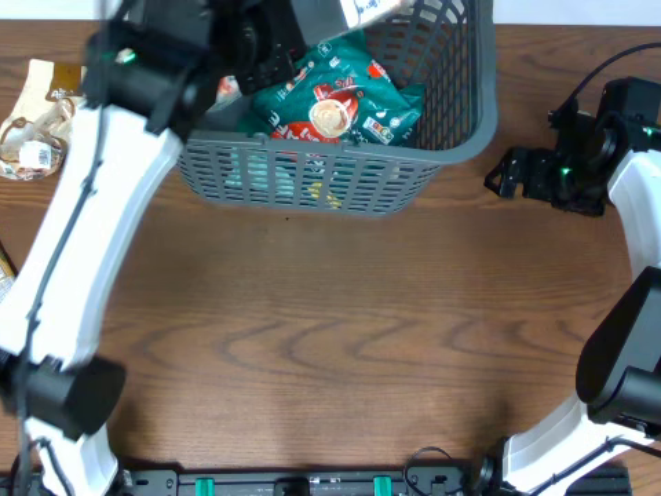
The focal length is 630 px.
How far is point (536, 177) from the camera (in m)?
0.791
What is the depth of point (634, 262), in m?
0.549
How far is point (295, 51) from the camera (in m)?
0.565
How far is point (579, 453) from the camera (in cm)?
57.9
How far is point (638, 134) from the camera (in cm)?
61.8
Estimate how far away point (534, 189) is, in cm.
79.1
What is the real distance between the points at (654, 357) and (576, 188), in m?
0.315
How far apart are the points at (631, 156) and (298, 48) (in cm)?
33.3
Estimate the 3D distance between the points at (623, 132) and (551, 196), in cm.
17.7
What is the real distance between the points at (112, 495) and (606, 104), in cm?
70.5
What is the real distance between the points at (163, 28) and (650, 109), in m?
0.533
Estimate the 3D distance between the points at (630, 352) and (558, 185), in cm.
34.2
